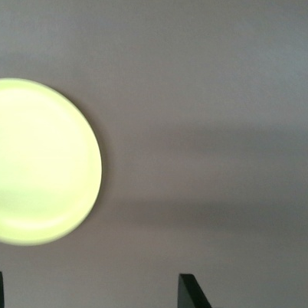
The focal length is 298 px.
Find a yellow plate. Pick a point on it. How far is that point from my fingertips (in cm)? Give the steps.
Where the fingertips would meet: at (93, 279), depth ≈ 16.4 cm
Yellow plate: at (18, 160), depth ≈ 33.5 cm
Forward = object depth - fingertip depth = 33.5 - 16.4 = 17.1 cm
Right of the fingertips ≈ -9.7 cm
Down from the fingertips ≈ -7.3 cm
Total distance = sqrt(forward^2 + right^2 + down^2) = sqrt(17.1^2 + (-9.7)^2 + (-7.3)^2) = 21.0 cm
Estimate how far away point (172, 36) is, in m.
0.298
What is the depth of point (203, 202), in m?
0.342
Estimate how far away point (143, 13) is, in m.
0.294
